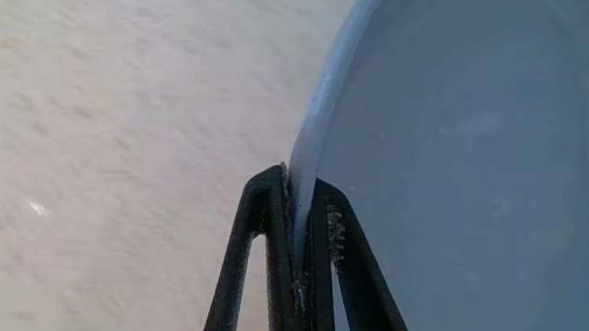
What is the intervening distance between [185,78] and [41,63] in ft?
0.184

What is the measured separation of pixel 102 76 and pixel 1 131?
0.046m

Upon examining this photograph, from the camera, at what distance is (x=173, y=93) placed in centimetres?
23.3

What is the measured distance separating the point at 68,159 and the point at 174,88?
2.06 inches

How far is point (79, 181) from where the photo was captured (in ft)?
0.759

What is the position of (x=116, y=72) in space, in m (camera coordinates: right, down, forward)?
(-0.070, -0.037, 0.226)

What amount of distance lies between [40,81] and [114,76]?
2.9cm

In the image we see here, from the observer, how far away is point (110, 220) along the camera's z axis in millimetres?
238

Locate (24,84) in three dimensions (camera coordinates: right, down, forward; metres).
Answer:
(-0.105, -0.032, 0.220)

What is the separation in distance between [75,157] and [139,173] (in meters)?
0.027

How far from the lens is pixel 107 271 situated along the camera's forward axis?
0.241 metres

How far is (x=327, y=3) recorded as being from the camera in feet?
0.784

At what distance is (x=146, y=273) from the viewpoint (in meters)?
0.245

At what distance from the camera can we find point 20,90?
22.0 cm

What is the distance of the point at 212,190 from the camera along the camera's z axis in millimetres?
244

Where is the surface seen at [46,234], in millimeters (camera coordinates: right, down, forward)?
(-104, 29, 233)

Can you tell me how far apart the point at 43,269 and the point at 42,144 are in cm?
5.4

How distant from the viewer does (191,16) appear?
0.228 metres
